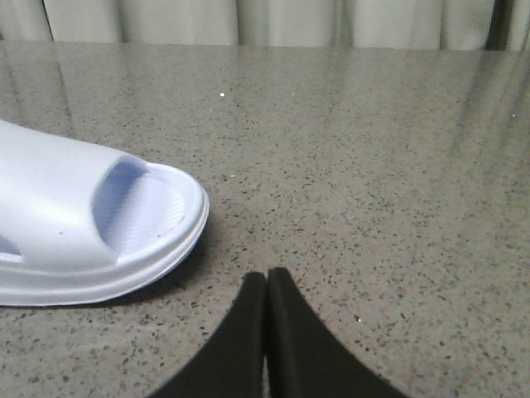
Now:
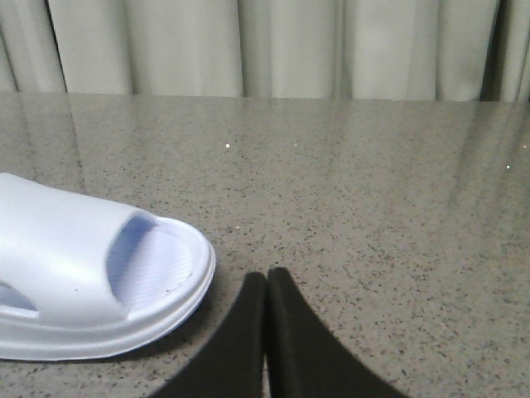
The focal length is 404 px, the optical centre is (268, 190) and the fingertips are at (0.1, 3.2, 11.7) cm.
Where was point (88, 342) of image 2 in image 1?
[76, 286]
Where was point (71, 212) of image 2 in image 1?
[55, 155]
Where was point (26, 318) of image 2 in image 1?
[10, 263]
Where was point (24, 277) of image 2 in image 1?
[7, 220]
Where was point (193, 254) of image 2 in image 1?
[185, 200]
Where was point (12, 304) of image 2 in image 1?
out of view
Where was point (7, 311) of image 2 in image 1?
out of view
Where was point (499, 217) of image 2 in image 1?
[503, 165]
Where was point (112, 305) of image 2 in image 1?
[100, 249]
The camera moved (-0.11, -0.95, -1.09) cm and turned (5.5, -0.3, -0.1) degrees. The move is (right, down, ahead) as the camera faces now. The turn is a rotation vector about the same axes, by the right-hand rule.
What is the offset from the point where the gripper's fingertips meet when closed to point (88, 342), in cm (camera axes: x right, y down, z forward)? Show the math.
In image 1: (76, 286)
Lens distortion: small
Without the rotation = (76, 286) rotated by (-5.5, 0.3, 0.1) degrees = (73, 327)
Disparity in x = 73 - 88 = -15 px
Pixels from centre = 73 - 268 = -195 px
Depth = (focal length * move right - pixels from centre * move ahead) / disparity = (404 * (-0.11) - (-195) * (-1.09)) / (-15) = (-44.44 - 212.55) / (-15) = -256.99 / (-15) = 17.1 cm
Right of the camera ~ -7.5 cm
Down from the camera ~ 6.3 cm
Offset = (right, down, depth) - fingertips = (-7.5, 6.3, 17.1) - (0.1, 3.2, 11.7) = (-7.6, 3.1, 5.4) cm
Between the fingers? no
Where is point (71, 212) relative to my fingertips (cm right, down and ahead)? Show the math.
In image 1: (55, 155)
Lens distortion: small
Without the rotation = (55, 155) rotated by (-5.5, 0.3, 0.1) degrees = (59, 194)
Disparity in y = 194 - 212 = -18 px
Pixels from centre = 194 - 190 = 4 px
Depth = (focal length * move down - pixels from centre * move ahead) / disparity = (404 * (-0.95) - 4 * (-1.09)) / (-18) = (-383.8 - (-4.36)) / (-18) = -379.44 / (-18) = 21.1 cm
Right of the camera = (x - centre x) * depth / focal length = (71 - 268) * 21.1 / 404 = -10.3 cm
Down from the camera = (y - centre y) * depth / focal length = (212 - 190) * 21.1 / 404 = 1.1 cm
Offset = (right, down, depth) - fingertips = (-10.3, 1.1, 21.1) - (0.1, 3.2, 11.7) = (-10.4, -2.1, 9.4) cm
Between the fingers? no
